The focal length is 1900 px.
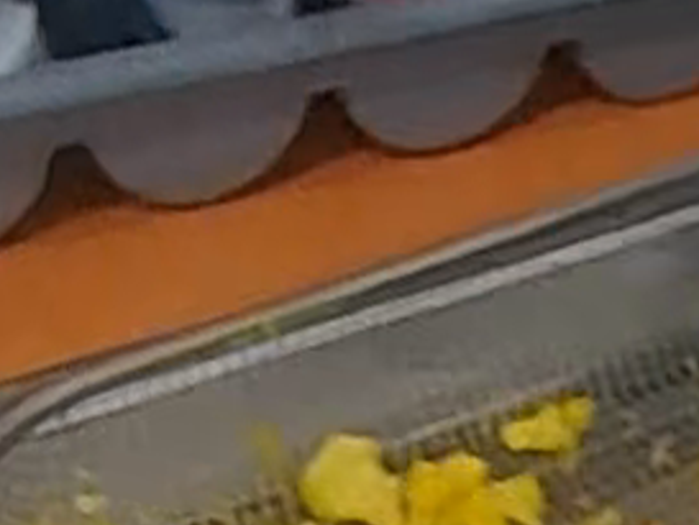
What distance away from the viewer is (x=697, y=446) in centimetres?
59.5

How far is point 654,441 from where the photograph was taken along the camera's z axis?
0.60 m

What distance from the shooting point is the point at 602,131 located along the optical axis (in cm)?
94.6

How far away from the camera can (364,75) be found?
874 mm

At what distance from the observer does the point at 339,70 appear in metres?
0.84

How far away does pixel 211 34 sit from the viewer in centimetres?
96.6
